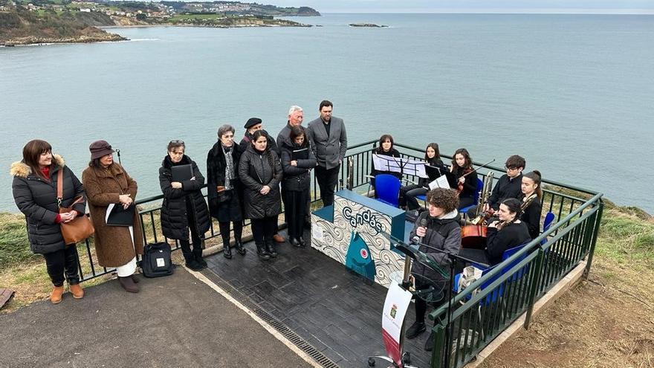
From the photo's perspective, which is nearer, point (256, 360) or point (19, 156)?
point (256, 360)

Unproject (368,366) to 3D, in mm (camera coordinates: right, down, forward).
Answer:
(373, 1654, 4234)

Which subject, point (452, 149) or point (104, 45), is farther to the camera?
point (104, 45)

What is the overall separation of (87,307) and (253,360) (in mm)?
2067

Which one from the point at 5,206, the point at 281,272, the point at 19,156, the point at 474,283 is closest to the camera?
the point at 474,283

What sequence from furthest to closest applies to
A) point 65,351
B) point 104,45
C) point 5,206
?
point 104,45 > point 5,206 > point 65,351

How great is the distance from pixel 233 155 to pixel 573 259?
14.0 feet

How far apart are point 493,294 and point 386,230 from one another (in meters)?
1.28

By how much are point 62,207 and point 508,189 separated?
503 centimetres

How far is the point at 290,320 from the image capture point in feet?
16.0

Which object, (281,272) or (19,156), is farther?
(19,156)

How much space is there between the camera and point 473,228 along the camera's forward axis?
5.17 meters

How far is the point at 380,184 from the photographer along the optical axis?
23.2 feet

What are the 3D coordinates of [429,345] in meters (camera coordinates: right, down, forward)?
(0.97, 1.52, 4.41)

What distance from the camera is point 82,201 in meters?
4.84

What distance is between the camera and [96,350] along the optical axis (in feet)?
14.5

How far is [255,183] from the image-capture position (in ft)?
18.6

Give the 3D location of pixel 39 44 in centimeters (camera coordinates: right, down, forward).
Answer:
(-4519, -2181, 7344)

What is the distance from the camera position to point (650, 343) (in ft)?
16.0

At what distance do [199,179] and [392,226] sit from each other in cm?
228

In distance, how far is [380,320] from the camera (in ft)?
16.0

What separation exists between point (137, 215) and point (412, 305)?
326 cm

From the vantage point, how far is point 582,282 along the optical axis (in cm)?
590
